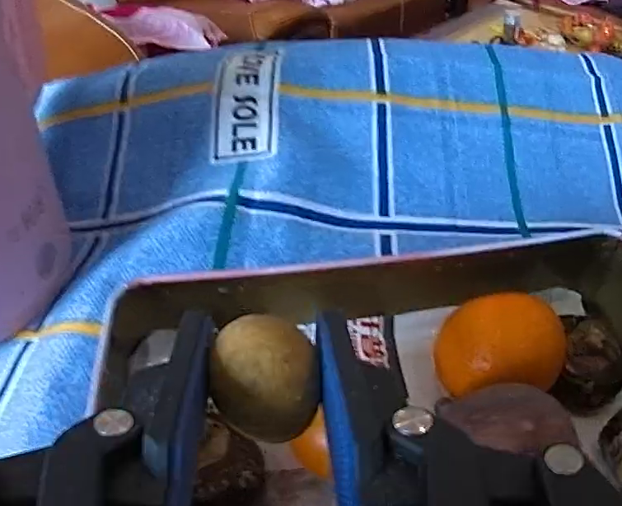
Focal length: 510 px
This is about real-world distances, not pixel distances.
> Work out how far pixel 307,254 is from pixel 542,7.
119.7 inches.
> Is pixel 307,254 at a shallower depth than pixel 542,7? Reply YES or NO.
YES.
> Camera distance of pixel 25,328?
7.7 inches.
